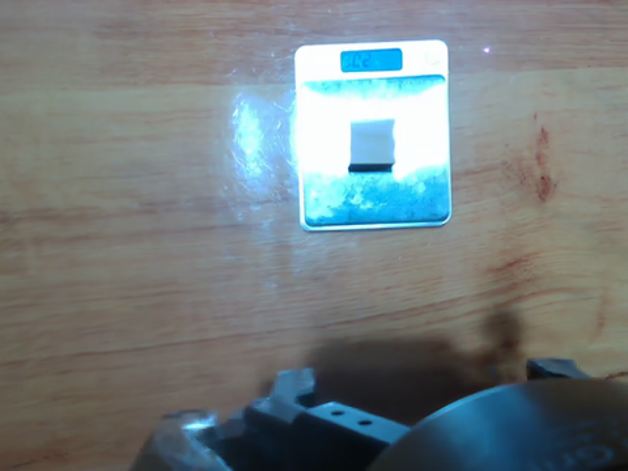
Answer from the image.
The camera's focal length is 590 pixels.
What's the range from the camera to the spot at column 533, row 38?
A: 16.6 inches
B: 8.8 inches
A
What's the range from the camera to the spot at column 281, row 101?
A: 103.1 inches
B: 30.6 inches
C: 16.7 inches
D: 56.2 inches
C
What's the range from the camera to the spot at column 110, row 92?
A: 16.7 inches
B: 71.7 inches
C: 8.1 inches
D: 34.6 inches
A
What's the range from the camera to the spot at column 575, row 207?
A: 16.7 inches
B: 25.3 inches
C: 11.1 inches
A
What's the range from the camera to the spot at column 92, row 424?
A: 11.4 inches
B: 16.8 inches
B
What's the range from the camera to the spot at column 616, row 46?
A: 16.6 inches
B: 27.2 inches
A
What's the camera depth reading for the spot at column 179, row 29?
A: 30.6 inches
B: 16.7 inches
B
